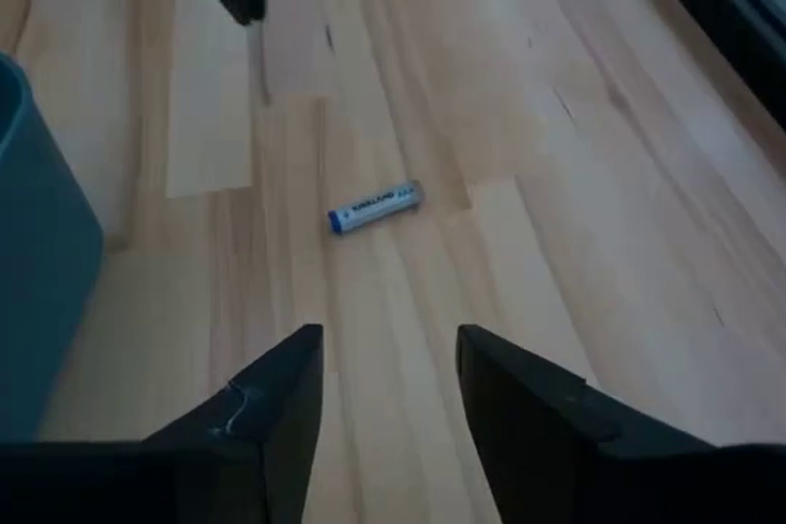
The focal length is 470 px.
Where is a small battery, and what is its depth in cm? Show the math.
Location: (398, 198)
Edge pixels: (331, 224), (421, 190)
Apparent span = √((421 - 331)² + (224 - 190)²) = 96 px
Physical span ≈ 4.5 cm
Depth = focal length × physical span / apparent span = 470 × 4.5 / 96 = 22.0 cm
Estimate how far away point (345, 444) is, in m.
0.167
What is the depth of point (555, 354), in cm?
17.7
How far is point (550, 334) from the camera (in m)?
0.181
